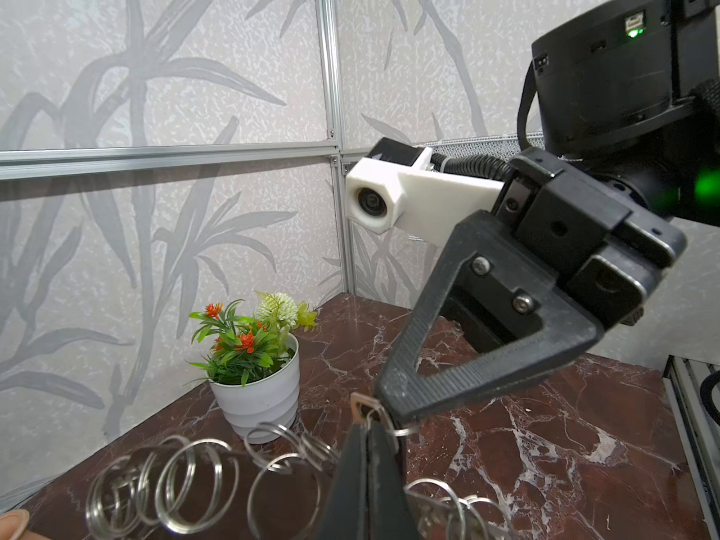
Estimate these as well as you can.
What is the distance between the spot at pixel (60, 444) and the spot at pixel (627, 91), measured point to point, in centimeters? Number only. 71.7
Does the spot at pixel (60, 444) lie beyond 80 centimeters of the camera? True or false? False
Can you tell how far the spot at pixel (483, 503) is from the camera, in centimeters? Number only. 34.9
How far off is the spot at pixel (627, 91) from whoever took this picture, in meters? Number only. 0.136
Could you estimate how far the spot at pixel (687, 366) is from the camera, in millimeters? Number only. 514
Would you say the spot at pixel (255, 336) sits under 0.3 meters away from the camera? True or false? False
